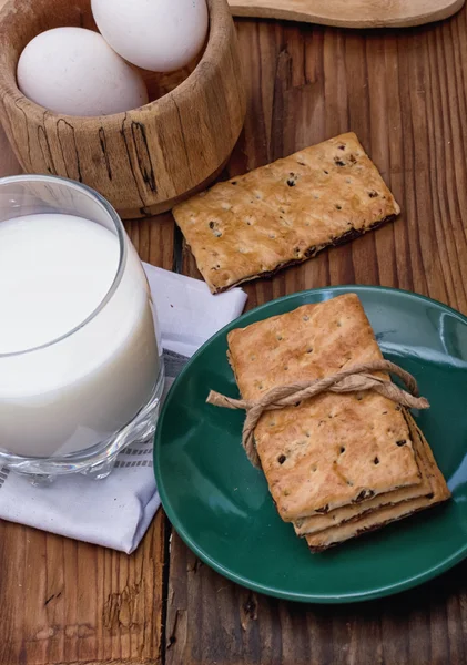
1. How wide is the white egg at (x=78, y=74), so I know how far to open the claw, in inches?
approx. 1.5 inches
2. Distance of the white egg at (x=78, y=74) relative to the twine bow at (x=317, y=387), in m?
approx. 0.186 metres
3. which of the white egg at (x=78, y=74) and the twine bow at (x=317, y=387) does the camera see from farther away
the white egg
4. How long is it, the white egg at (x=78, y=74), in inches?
approx. 2.3 inches
